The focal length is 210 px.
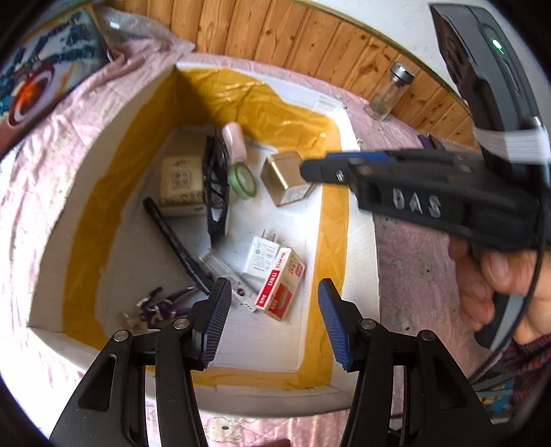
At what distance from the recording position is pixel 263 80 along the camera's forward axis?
0.687 ft

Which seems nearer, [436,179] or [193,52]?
[436,179]

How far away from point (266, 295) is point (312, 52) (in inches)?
23.69

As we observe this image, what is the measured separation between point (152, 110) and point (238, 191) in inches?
5.77

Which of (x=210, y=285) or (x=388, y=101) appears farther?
(x=388, y=101)

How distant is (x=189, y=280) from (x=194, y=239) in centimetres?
4.7

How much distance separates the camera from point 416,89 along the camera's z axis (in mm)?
439

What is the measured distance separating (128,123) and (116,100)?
26.0cm

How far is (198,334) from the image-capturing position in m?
0.070

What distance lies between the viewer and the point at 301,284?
0.780 feet

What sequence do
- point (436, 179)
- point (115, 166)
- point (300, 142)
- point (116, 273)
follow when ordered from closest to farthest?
1. point (436, 179)
2. point (115, 166)
3. point (116, 273)
4. point (300, 142)

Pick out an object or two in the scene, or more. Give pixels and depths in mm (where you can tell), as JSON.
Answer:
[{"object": "green tape roll", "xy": [242, 181], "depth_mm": 250}, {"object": "glass jar", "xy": [388, 92]}, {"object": "white charger", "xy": [262, 254], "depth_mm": 220}]

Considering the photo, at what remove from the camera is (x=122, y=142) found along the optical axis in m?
0.153

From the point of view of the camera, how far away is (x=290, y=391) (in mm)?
115

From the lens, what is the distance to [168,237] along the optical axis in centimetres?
20.3

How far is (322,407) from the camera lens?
0.090 meters

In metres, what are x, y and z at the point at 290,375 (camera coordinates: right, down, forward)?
(0.017, 0.146, 0.172)

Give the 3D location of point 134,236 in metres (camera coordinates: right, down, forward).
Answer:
(-0.157, 0.010, 0.205)
